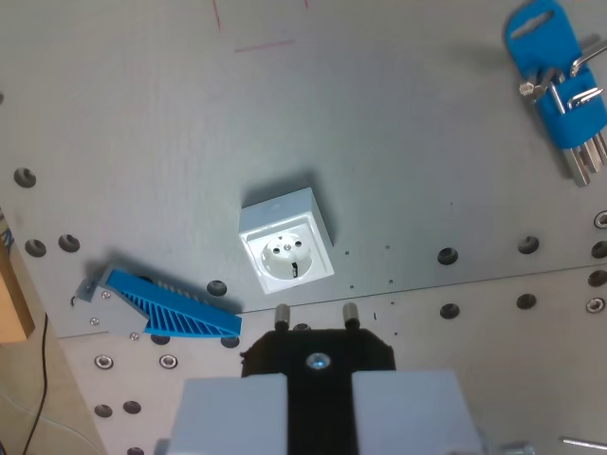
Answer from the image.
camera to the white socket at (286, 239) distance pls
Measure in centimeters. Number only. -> 46.1
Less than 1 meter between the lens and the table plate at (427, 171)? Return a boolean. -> True
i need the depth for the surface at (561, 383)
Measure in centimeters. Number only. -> 58.6
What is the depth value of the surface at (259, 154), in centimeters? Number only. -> 46.3
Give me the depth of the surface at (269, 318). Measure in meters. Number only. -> 0.542
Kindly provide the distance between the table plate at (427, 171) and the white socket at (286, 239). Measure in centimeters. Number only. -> 12.8
